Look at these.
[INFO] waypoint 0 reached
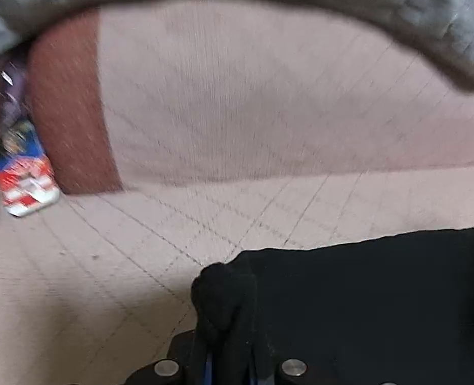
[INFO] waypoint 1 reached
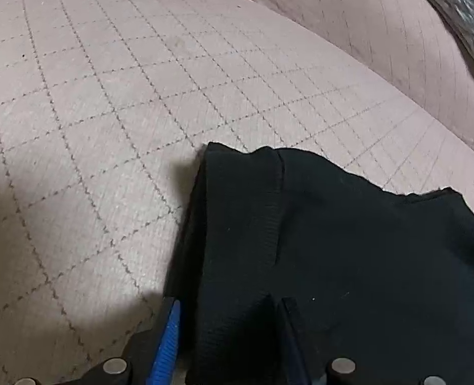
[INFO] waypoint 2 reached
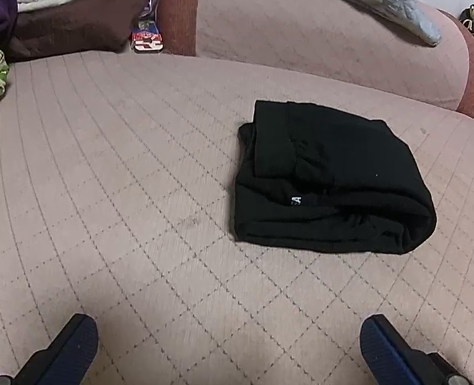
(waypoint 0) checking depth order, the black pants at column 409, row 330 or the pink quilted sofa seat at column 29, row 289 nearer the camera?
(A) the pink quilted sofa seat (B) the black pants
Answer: (B)
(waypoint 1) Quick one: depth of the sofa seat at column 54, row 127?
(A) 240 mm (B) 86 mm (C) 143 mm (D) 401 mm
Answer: (C)
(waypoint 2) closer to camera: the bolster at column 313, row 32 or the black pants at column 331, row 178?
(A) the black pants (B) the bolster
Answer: (A)
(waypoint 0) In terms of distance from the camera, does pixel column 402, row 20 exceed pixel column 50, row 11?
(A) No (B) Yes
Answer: (B)
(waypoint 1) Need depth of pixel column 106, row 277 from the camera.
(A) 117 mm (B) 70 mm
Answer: (A)
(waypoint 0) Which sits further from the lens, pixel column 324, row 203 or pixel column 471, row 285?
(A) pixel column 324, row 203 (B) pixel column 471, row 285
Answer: (A)
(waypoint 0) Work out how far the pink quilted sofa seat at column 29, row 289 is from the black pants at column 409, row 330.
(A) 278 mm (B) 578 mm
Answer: (A)
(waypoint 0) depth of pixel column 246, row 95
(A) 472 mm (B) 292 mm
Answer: (B)
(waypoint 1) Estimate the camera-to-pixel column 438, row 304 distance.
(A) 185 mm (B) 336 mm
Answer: (A)
